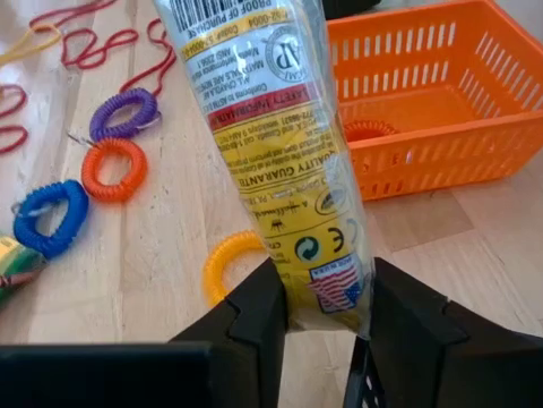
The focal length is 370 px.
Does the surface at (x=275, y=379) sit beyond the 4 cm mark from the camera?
Yes.
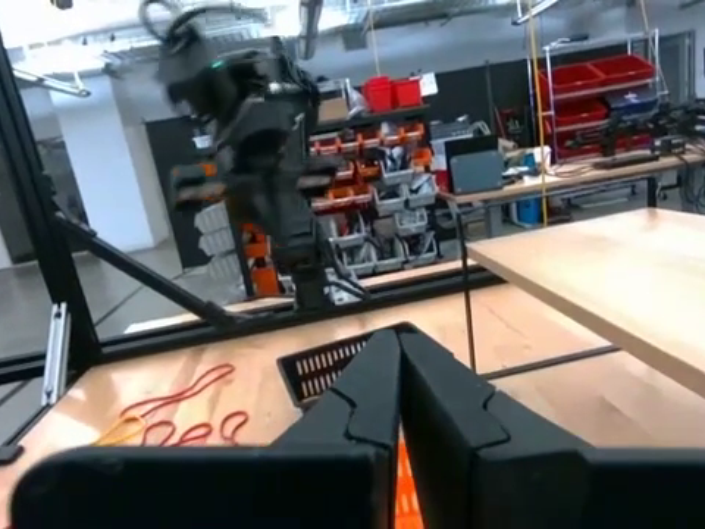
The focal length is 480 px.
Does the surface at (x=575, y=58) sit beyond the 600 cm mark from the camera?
No.
